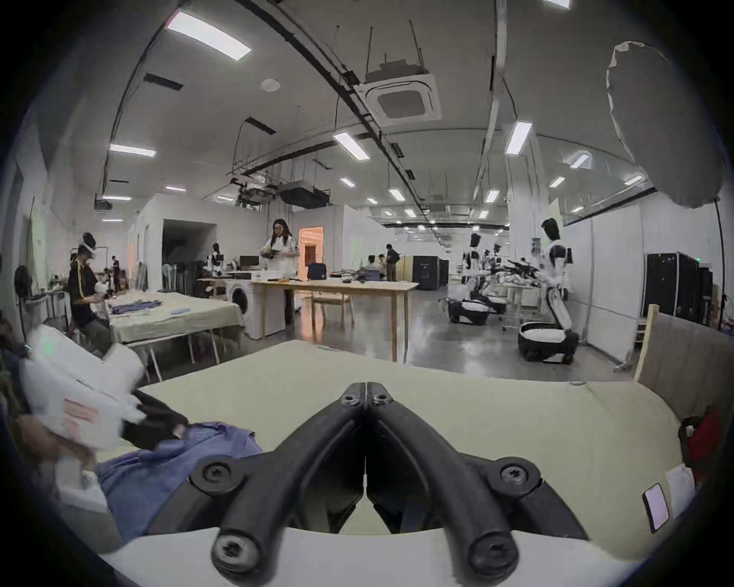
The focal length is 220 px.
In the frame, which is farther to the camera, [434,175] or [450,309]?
[434,175]

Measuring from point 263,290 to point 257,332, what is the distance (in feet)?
1.698

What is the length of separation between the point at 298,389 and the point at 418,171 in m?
9.150

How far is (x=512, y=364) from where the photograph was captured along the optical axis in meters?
1.846

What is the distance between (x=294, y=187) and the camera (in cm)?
580.0

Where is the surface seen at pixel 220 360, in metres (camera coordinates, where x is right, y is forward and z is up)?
(-1.442, 1.761, -0.656)

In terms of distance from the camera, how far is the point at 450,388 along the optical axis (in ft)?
2.450

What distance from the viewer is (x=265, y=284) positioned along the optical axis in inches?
85.49

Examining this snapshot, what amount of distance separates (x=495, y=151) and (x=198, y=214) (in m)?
9.304

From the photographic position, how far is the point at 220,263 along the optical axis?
4.960 m

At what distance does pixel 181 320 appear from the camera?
4.037 ft

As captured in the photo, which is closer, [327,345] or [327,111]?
[327,345]

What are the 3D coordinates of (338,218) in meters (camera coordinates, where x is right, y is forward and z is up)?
(-0.966, 7.009, 2.557)

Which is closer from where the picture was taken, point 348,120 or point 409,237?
point 348,120

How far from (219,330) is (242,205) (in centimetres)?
660.8

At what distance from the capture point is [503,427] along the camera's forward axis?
478mm

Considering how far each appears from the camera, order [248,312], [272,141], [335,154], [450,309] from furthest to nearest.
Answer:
[335,154]
[272,141]
[450,309]
[248,312]

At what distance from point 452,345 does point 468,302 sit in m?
1.194

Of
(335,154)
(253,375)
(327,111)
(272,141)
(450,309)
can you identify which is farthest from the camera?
(335,154)

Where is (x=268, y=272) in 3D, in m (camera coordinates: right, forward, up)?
(-1.186, 2.444, 0.253)

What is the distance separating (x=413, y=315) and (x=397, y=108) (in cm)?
359.5

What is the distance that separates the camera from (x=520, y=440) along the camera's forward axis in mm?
409

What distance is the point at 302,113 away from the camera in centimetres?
427.2
